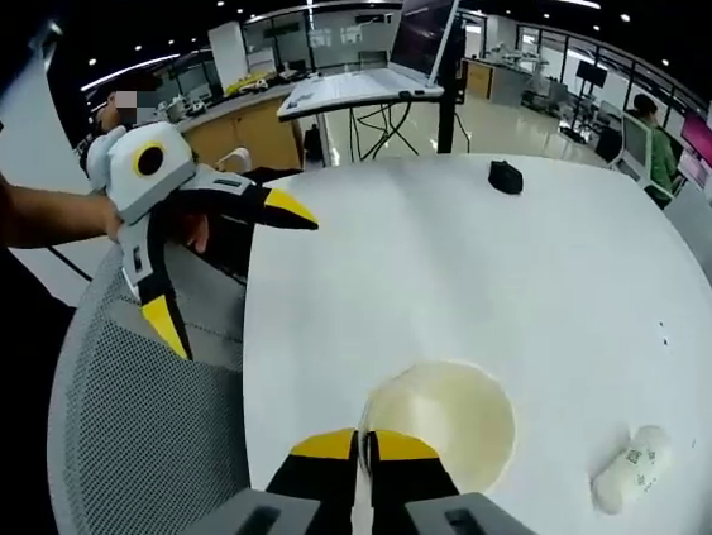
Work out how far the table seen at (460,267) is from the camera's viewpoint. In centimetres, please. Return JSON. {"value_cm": 30.8}
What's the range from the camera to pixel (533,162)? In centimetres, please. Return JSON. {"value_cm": 50.1}
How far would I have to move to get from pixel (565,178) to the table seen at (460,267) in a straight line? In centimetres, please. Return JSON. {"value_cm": 45.4}
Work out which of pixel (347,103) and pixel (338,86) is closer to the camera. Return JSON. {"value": "pixel (347,103)"}
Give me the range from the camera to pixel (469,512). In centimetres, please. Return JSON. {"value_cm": 3.8}
